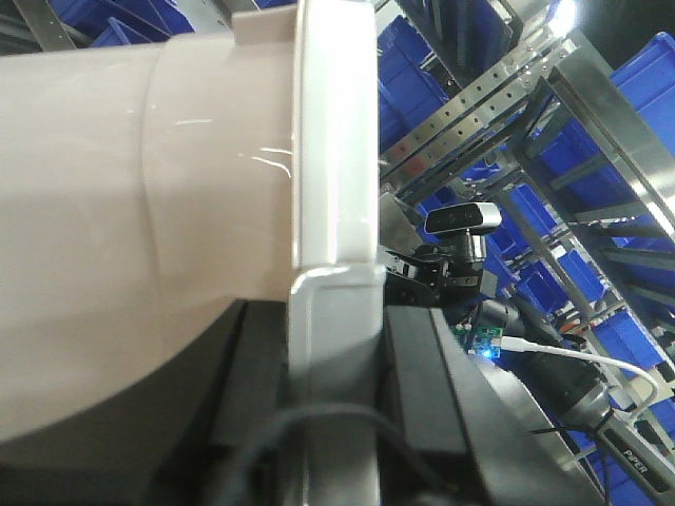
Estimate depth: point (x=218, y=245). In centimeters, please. From the viewpoint of this photo, point (x=218, y=245) is 11.0 cm away.
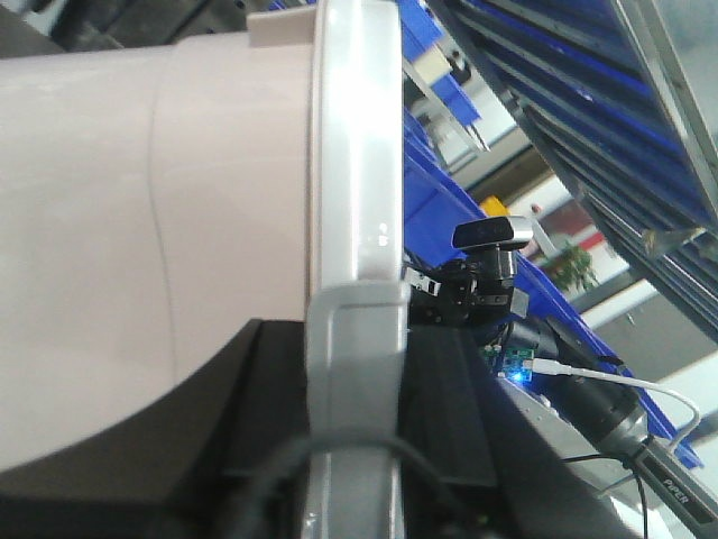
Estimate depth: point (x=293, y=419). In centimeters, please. From the viewpoint of this photo, point (x=293, y=419) is 8.3 cm away.
